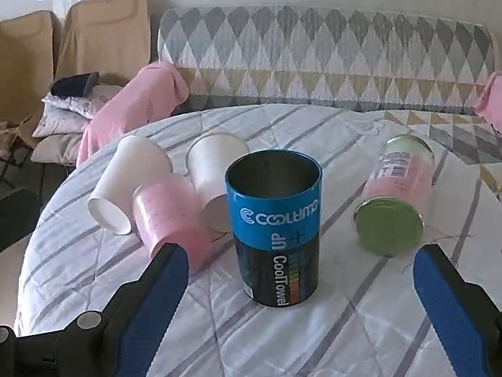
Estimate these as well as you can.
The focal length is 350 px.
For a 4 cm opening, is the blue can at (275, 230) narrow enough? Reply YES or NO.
NO.
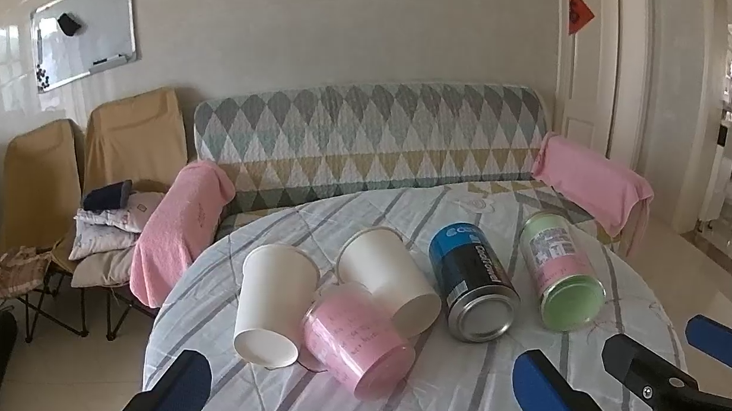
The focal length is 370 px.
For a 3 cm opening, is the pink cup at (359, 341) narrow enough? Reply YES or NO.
NO.
